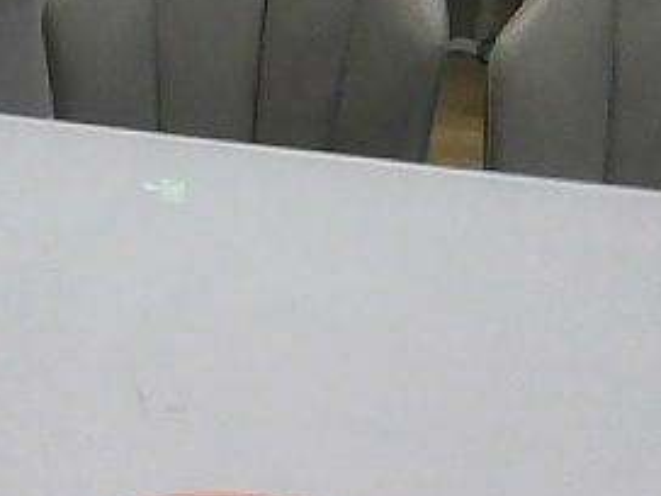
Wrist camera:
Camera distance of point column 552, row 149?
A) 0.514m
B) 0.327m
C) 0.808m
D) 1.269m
D) 1.269m
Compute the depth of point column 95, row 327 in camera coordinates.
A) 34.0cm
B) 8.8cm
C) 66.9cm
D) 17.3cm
C) 66.9cm
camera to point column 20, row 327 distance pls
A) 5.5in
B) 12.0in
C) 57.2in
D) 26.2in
D) 26.2in
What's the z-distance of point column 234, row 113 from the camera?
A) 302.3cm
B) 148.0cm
B) 148.0cm
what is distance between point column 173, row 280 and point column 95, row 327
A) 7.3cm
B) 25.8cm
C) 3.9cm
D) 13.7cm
A) 7.3cm
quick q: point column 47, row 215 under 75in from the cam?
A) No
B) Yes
B) Yes
